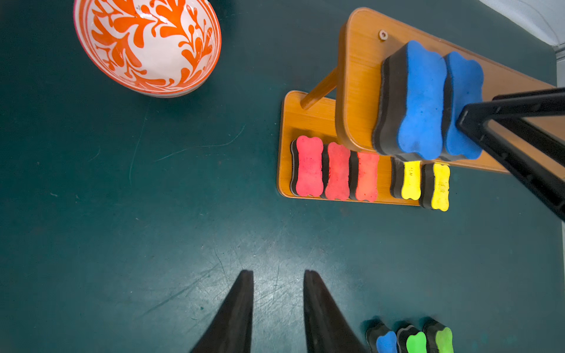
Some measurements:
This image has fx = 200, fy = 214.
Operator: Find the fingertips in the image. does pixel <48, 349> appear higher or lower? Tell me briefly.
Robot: Pixel <48, 349> is lower in the image.
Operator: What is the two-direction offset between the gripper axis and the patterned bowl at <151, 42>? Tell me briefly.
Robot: You'd go 13.5 cm left and 10.8 cm up.
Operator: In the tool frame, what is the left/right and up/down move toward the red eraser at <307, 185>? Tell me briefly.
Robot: It's 3.4 cm right and 3.7 cm down.
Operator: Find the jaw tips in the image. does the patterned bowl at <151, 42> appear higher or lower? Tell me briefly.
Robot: The patterned bowl at <151, 42> is higher in the image.
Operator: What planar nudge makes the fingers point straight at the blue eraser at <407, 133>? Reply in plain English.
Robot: 7.7 cm right and 5.3 cm up to line up with the blue eraser at <407, 133>.
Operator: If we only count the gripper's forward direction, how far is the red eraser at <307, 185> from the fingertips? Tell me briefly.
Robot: Roughly 14.8 cm.
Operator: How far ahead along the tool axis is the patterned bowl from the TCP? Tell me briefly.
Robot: Something like 18.3 cm.
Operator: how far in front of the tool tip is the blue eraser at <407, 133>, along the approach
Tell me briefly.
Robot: About 5.4 cm along the axis.
